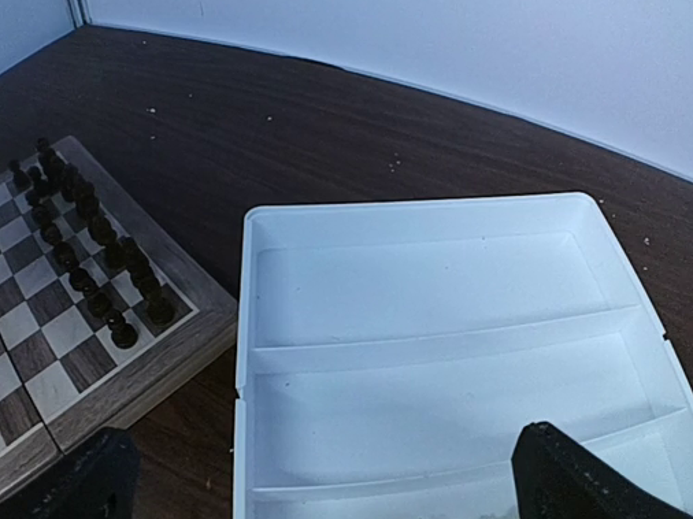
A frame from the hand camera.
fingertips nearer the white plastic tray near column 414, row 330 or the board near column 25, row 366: white plastic tray
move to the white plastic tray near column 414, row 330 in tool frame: 6.0 cm to the right; 10.2 cm down; 17.5 cm forward
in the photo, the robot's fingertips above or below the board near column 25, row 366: below
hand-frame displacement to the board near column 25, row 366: 18.8 cm to the left; 10.0 cm down; 12.0 cm forward
